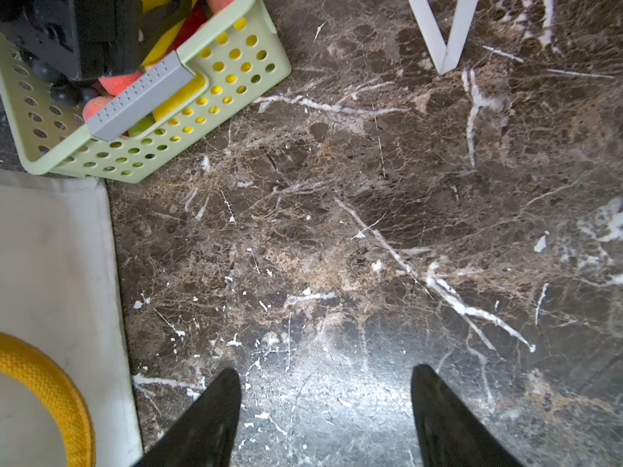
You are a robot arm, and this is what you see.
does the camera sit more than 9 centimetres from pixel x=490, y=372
yes
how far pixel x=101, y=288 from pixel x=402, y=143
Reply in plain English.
It comes to 31.3 centimetres.
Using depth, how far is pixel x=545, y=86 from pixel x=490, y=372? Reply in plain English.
I'd say 19.4 centimetres.
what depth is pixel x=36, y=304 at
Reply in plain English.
It's about 23.4 centimetres away.
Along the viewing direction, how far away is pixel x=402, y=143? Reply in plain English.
Maybe 20.4 centimetres.
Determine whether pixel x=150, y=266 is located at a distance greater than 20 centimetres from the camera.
yes
